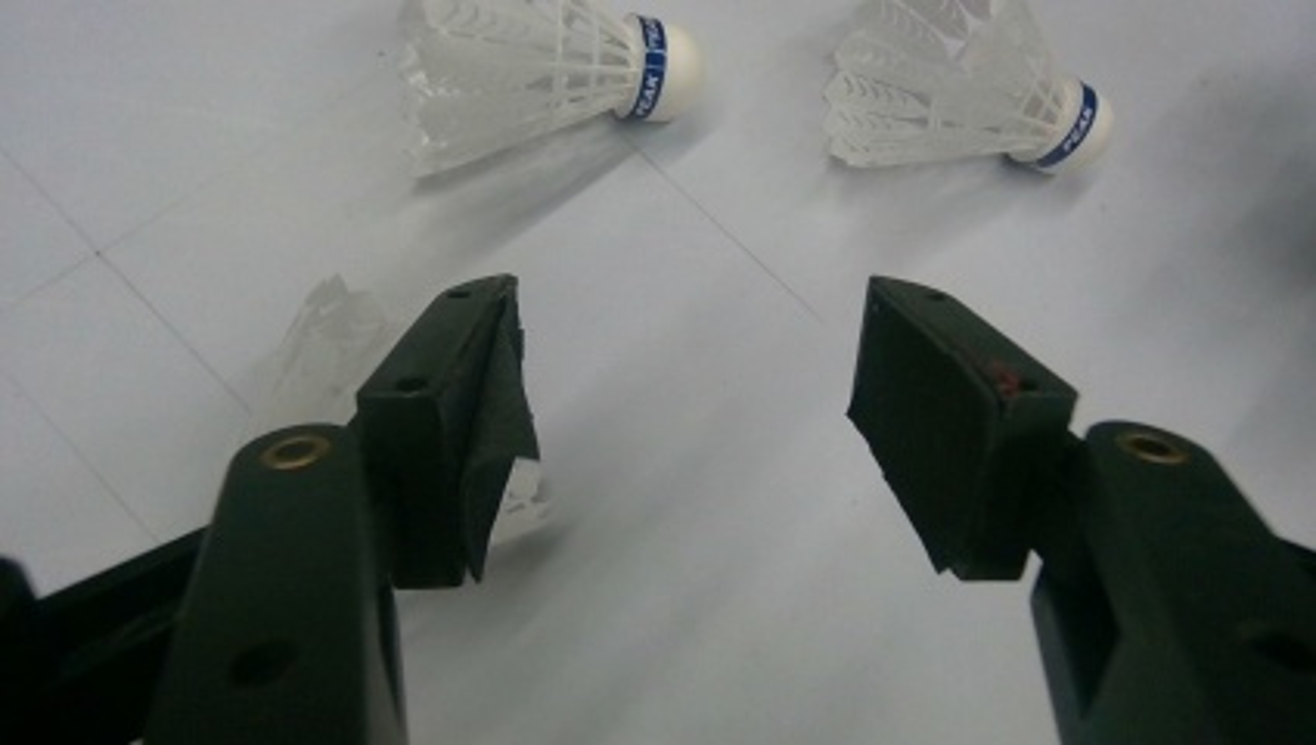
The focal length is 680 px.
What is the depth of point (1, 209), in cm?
16.2
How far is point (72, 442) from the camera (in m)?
0.149
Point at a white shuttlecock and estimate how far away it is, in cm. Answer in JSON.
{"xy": [1007, 100], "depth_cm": 17.1}
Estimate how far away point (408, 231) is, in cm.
17.6
